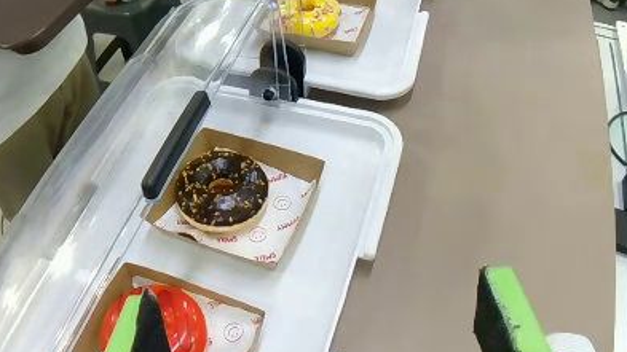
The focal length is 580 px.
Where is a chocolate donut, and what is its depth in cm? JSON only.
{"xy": [222, 188], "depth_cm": 56.2}
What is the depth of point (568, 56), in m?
0.721
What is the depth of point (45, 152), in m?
0.936
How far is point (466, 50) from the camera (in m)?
0.737
